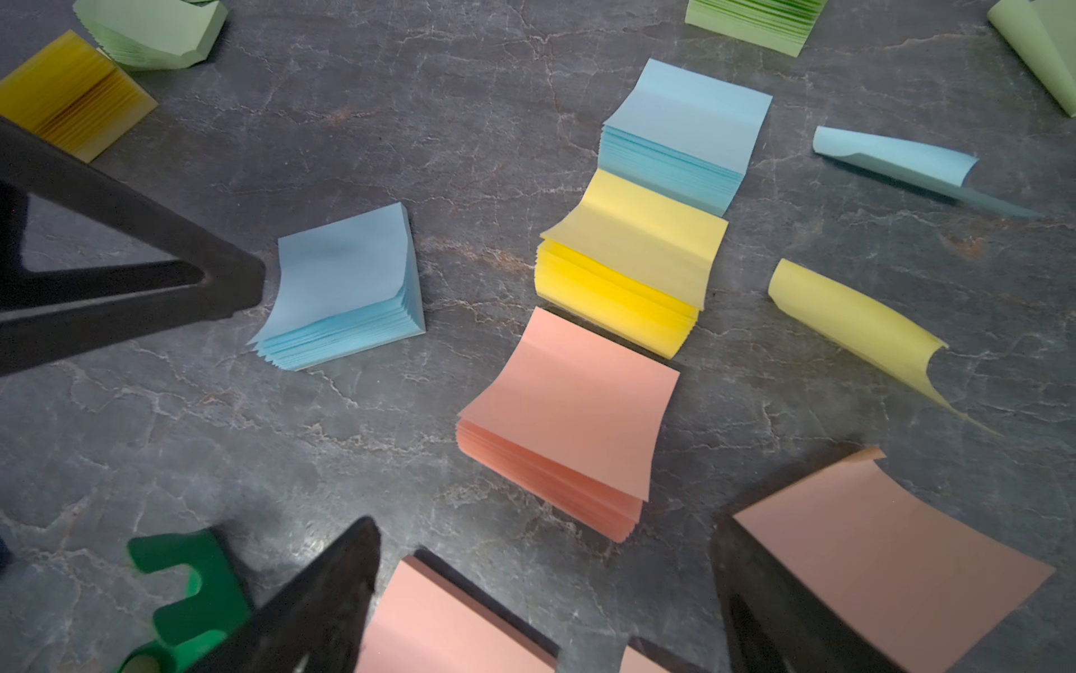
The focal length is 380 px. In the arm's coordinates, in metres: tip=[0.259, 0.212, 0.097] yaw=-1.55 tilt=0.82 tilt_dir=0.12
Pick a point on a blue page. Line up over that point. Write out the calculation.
Blue page: pixel (692, 113)
Going straight down, the gripper lands at: (561, 513)
Error right in the picture ≈ 0.078 m
Error up in the picture ≈ 0.198 m
Picture right, in the arm's axes = (cos(yaw), sin(yaw)) = (cos(-1.55), sin(-1.55)) = (0.021, -1.000)
Picture up, in the arm's axes = (-sin(yaw), cos(yaw)) = (1.000, 0.021)
Move = error right · picture right + error up · picture up = 0.078 · (0.021, -1.000) + 0.198 · (1.000, 0.021) = (0.200, -0.074) m
Target = tip + move = (0.259, 0.212) + (0.200, -0.074) = (0.459, 0.138) m
Length of the move = √(0.200² + (-0.074)²) = 0.213 m
Lined up before the move (within 0.02 m)? 0.213 ≥ 0.02, so no
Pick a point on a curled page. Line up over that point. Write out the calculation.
Curled page: pixel (928, 166)
Going straight down, the gripper lands at: (561, 513)
Error right in the picture ≈ 0.194 m
Error up in the picture ≈ 0.159 m
Picture right, in the arm's axes = (cos(yaw), sin(yaw)) = (cos(-1.55), sin(-1.55)) = (0.021, -1.000)
Picture up, in the arm's axes = (-sin(yaw), cos(yaw)) = (1.000, 0.021)
Move = error right · picture right + error up · picture up = 0.194 · (0.021, -1.000) + 0.159 · (1.000, 0.021) = (0.163, -0.191) m
Target = tip + move = (0.259, 0.212) + (0.163, -0.191) = (0.422, 0.021) m
Length of the move = √(0.163² + (-0.191)²) = 0.251 m
Lined up before the move (within 0.02 m)? 0.251 ≥ 0.02, so no
